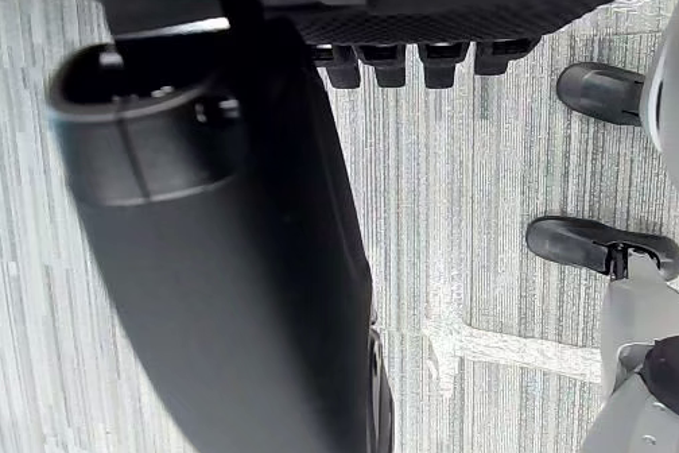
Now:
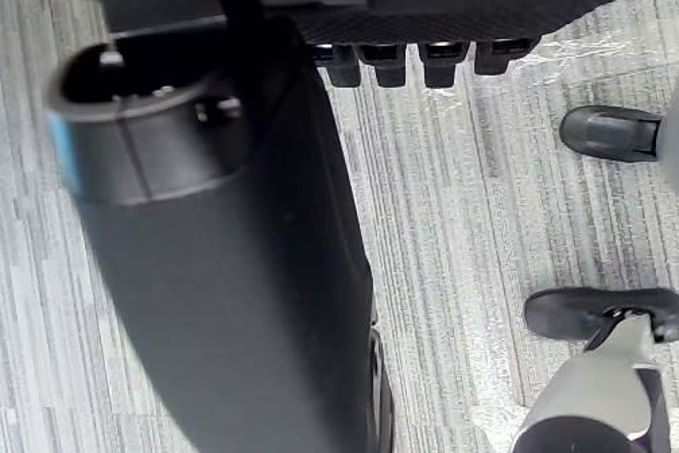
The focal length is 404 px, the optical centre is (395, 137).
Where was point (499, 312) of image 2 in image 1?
[463, 242]
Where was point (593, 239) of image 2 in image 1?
[564, 190]
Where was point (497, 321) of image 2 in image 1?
[460, 250]
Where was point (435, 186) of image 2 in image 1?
[426, 119]
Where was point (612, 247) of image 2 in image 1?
[581, 201]
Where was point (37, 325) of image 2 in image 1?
[41, 190]
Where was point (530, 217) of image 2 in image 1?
[510, 162]
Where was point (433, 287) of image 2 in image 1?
[407, 212]
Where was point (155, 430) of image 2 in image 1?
hidden
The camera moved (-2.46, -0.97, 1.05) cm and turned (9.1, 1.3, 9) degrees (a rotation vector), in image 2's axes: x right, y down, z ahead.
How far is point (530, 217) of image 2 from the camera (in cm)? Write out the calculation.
Match in image 1: (510, 162)
Lens distortion: small
With the camera's turn undone = (510, 162) rotated by (-9.1, -1.3, -9) degrees = (510, 209)
Disparity in x = 510 - 530 = -20 px
Pixels from centre = 510 - 395 = 115 px
Depth = (focal length * move right - pixels from centre * move ahead) / disparity = (404 * (-2.46) - 115 * 1.05) / (-20) = (-993.84 - 120.75) / (-20) = -1114.59 / (-20) = 55.7 cm
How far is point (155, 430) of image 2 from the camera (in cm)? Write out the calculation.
Match in image 1: hidden, so can't triangulate
Estimated depth ~ 75.5 cm
